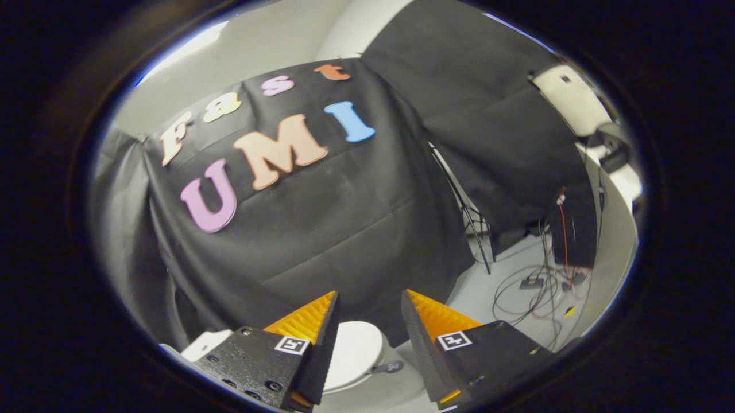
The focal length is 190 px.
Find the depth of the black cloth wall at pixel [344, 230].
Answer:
691 millimeters
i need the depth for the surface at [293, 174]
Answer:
665 millimeters
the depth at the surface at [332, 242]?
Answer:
672 millimeters
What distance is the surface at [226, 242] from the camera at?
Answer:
554 millimeters
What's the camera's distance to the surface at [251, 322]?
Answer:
523 millimeters
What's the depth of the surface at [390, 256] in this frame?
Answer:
719 millimeters
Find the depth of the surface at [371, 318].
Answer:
667 millimeters
